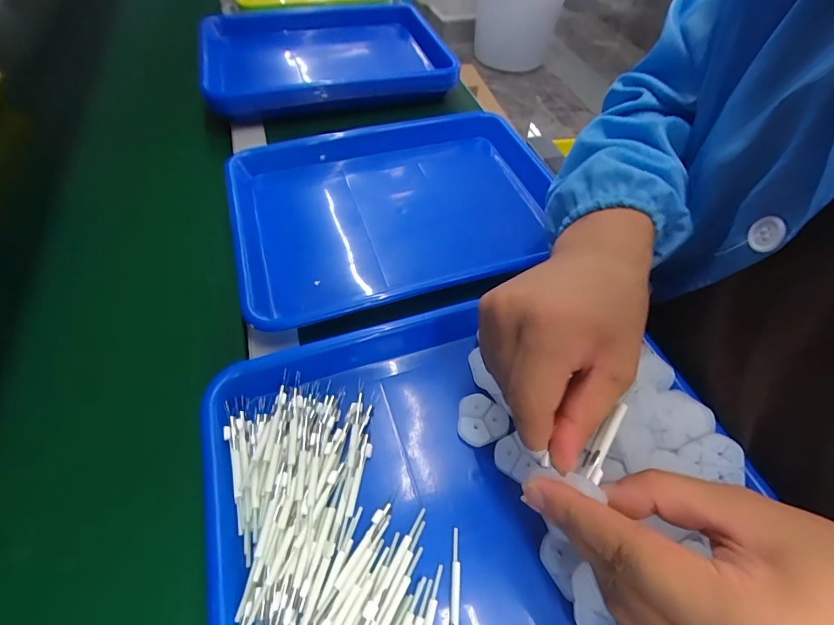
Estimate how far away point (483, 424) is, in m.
0.280
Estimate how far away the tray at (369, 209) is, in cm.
42.1
